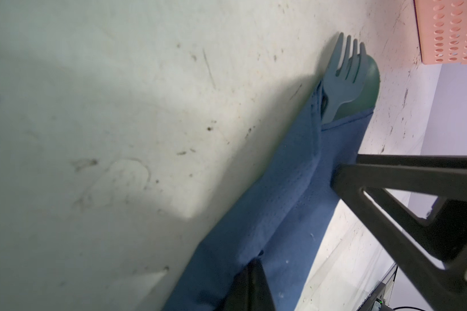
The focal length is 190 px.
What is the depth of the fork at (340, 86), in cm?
11.4
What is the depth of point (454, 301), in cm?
7.6
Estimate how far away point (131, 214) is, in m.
0.061
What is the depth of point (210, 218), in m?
0.081
